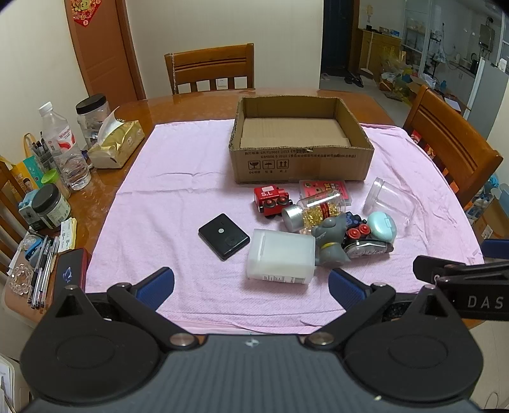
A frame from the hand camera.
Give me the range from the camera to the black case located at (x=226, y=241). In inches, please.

13.4

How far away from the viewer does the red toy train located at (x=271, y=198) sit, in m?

0.367

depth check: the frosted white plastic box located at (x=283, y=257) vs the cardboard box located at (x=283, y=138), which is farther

cardboard box

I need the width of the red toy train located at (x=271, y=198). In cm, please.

5.4

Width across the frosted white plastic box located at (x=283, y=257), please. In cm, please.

8.1

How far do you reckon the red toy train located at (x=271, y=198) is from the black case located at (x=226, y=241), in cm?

9.5

